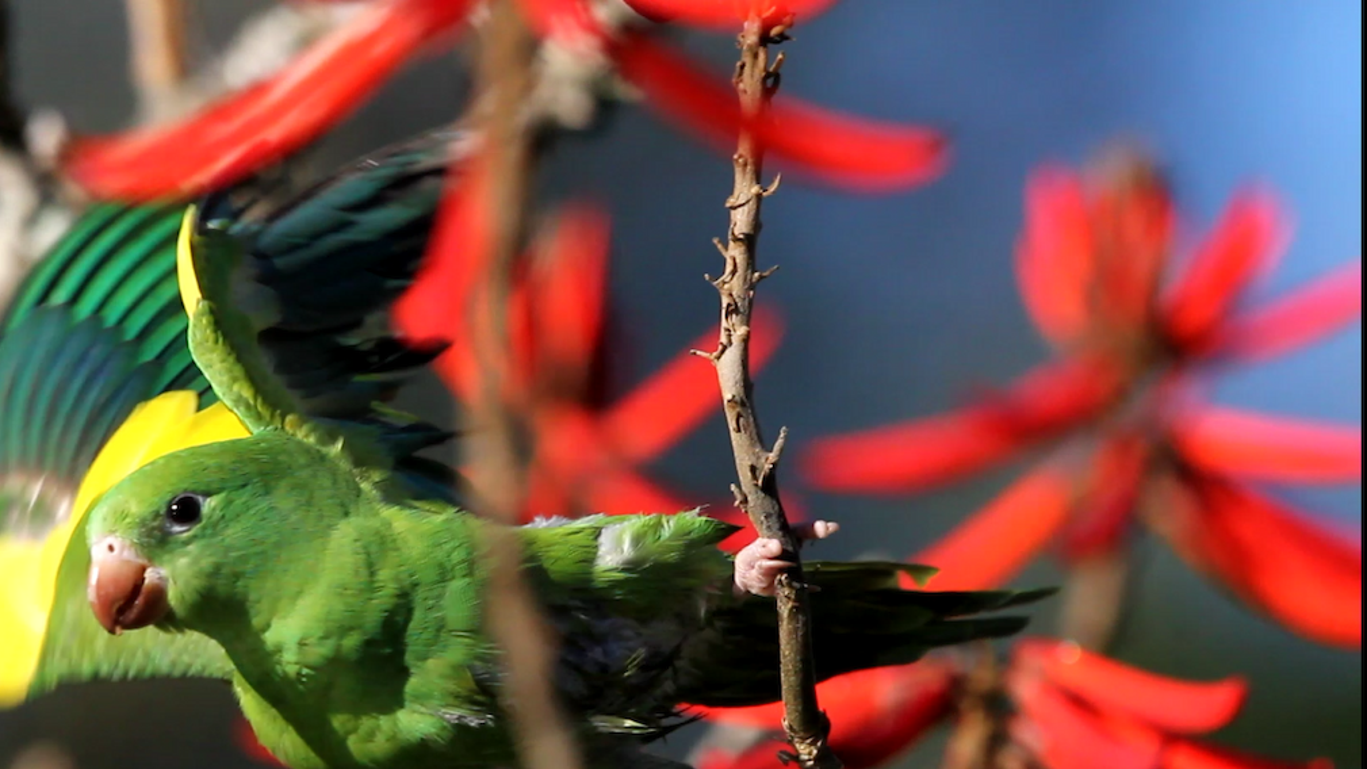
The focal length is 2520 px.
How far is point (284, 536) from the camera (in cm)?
51.1
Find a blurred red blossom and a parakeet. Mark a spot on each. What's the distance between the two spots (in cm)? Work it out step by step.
Blurred red blossom: pixel (1086, 754), depth ≈ 56.1 cm
Parakeet: pixel (417, 596), depth ≈ 50.9 cm
Offset in the image plane ≈ 15.1 cm
Depth offset = 56.1 - 50.9 = 5.2 cm
Distance = √(offset in the image plane² + depth offset²) = √(15.1² + 5.2²) = 16.0 cm
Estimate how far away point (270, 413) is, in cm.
55.1
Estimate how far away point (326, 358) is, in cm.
57.2
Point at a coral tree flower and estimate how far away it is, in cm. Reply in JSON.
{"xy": [554, 393], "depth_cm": 68.8}
